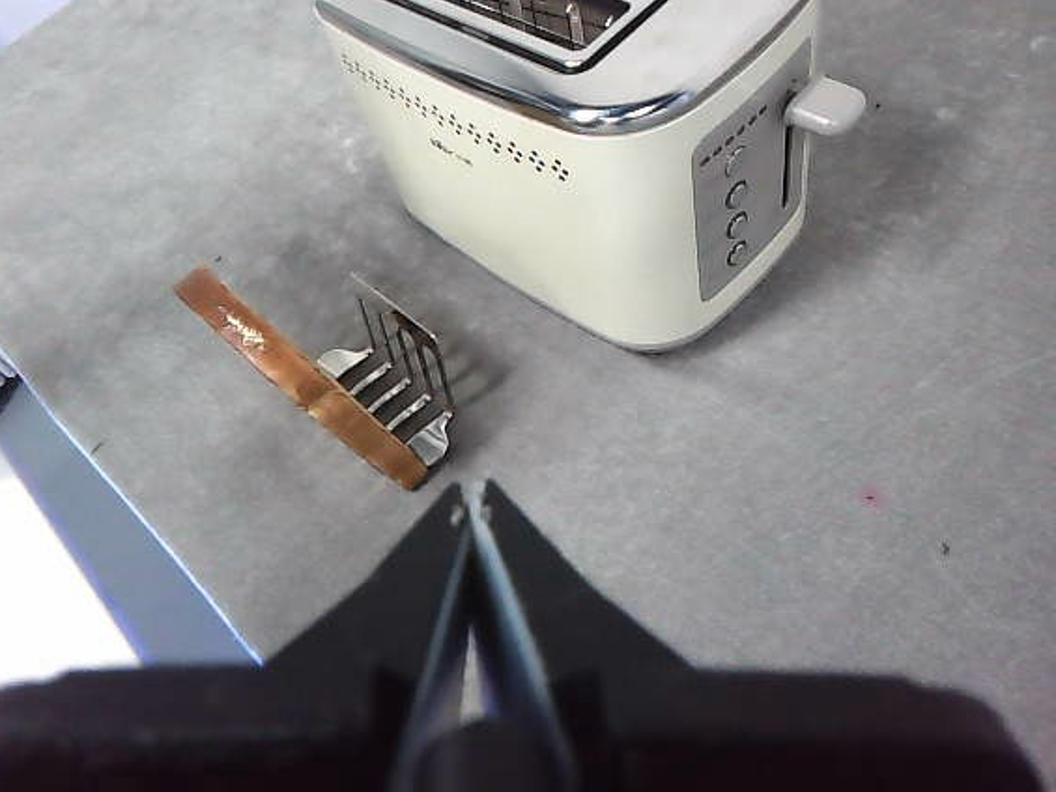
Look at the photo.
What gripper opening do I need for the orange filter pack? I can't tell, because I don't see any orange filter pack.
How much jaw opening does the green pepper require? I don't see the green pepper anywhere in the frame.
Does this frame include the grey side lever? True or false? True.
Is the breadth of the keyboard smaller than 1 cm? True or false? There isn't a keyboard in this view.
